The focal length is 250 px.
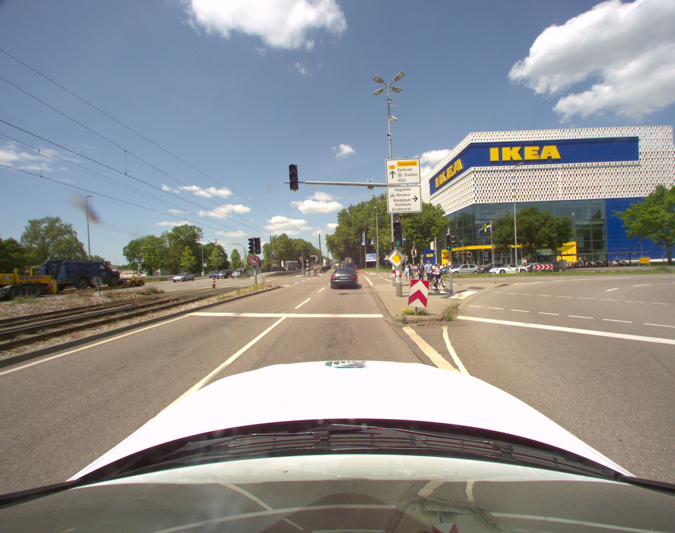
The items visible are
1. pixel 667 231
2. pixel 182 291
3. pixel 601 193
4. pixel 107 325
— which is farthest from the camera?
pixel 601 193

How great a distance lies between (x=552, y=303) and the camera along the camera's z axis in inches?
395

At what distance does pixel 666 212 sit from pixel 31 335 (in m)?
74.9

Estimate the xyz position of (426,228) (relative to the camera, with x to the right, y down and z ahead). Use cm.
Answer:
(1696, -727, 5079)

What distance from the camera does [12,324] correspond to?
8075 millimetres

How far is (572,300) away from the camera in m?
10.6

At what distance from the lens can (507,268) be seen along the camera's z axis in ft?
101

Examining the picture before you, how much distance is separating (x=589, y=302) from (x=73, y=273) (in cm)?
3888

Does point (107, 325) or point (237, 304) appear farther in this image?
point (237, 304)

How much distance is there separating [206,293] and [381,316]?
43.6ft

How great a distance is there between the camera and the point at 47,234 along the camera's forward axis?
53182mm

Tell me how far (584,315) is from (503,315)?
240 cm

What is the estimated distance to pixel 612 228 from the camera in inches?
2400

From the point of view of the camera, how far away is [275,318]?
7.43 meters

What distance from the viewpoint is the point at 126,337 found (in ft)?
18.2

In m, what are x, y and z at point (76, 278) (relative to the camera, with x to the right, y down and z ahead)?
(-26.18, 1.33, 24.91)

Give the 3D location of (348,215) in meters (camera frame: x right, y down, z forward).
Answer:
(1.85, -14.96, 77.87)

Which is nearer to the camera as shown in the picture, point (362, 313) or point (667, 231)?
point (362, 313)

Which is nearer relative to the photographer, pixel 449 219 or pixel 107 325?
pixel 107 325

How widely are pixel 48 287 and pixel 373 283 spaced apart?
28.4m

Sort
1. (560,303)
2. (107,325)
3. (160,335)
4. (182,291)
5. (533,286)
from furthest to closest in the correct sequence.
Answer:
(182,291)
(533,286)
(560,303)
(107,325)
(160,335)

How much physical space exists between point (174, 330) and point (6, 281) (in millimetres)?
25628

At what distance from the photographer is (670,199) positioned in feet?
142
